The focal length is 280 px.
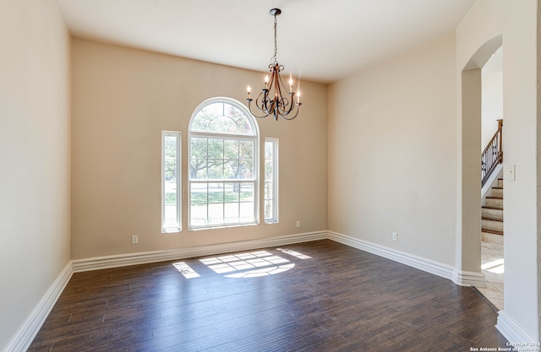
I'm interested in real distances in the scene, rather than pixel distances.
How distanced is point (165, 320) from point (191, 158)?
8.16 feet

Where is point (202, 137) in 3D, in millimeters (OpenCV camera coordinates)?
(-1083, -619, 4434)

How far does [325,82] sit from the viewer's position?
541 cm

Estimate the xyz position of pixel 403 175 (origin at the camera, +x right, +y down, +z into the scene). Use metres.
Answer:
(1.94, -0.01, 4.05)

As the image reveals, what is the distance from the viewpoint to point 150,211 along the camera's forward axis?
4.03 meters

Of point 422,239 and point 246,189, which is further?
point 246,189

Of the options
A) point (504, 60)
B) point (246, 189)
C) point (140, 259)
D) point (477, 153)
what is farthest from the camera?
point (246, 189)

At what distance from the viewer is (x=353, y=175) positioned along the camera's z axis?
4.96 m

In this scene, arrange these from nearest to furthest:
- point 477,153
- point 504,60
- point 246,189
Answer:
point 504,60 → point 477,153 → point 246,189

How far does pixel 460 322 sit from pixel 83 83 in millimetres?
4938

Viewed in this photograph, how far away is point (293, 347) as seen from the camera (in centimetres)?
206

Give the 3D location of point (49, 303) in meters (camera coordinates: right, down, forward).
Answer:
(-2.04, 1.18, 2.57)

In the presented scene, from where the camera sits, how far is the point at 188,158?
430 centimetres

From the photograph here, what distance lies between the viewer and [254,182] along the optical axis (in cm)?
487

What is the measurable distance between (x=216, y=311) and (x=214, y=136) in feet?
8.98

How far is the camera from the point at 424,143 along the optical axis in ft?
12.3

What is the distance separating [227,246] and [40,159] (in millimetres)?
2811

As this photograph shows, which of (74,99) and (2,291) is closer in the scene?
(2,291)

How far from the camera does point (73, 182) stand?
141 inches

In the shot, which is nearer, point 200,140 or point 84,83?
point 84,83

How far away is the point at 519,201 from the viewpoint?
209 cm

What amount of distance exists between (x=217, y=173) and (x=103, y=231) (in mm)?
1787

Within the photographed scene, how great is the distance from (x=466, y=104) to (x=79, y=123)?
4.77 meters
